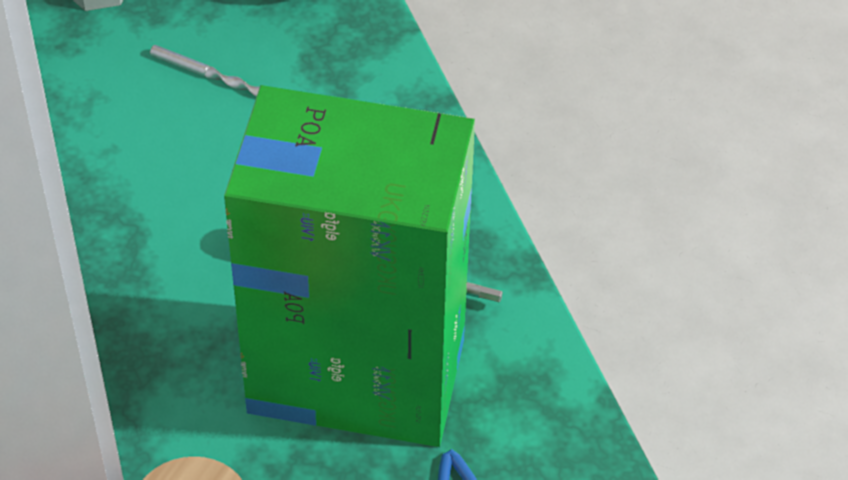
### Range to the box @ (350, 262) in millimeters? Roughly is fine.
about 804 mm

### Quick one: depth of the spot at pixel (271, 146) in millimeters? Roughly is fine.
about 800 mm

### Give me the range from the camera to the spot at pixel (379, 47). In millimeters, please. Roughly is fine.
about 1048 mm

